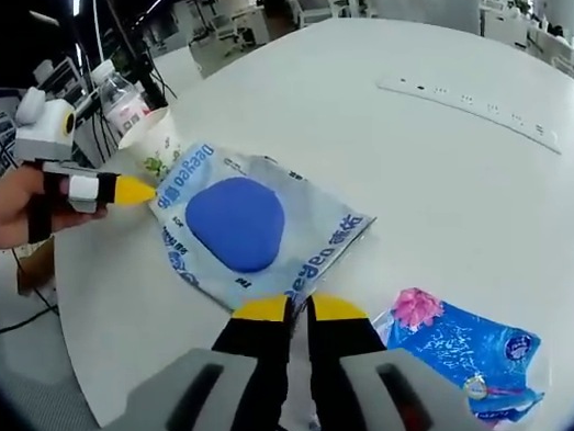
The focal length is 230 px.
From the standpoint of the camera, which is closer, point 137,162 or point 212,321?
point 212,321

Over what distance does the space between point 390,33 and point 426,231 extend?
0.607 metres

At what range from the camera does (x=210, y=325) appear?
15.4cm

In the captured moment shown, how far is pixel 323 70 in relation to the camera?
0.345m

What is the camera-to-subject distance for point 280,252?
16.4cm

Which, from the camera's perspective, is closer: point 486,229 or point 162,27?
point 486,229

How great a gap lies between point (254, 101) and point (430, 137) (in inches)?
10.45

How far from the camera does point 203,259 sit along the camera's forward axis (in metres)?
0.185

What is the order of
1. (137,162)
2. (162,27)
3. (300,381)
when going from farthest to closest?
1. (162,27)
2. (137,162)
3. (300,381)

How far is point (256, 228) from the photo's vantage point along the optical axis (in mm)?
179

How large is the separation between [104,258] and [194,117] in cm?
28.0

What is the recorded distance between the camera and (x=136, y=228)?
0.238 meters

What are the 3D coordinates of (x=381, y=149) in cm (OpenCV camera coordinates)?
(9.2, -6.3, 20.6)

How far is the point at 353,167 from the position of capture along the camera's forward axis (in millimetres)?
203

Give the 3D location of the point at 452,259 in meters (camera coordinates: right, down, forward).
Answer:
(0.116, 0.034, 0.131)

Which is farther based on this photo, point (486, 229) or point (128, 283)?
point (128, 283)

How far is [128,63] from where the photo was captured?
39.8 centimetres

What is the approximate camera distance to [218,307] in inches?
6.34

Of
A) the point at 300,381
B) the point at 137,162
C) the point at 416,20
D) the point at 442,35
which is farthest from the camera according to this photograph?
the point at 416,20

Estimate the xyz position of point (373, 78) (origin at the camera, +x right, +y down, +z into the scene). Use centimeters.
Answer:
(13.3, -20.7, 29.1)

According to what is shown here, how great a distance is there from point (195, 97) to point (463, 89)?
1.702ft

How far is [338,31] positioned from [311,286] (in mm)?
725

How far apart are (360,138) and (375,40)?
1.364 ft
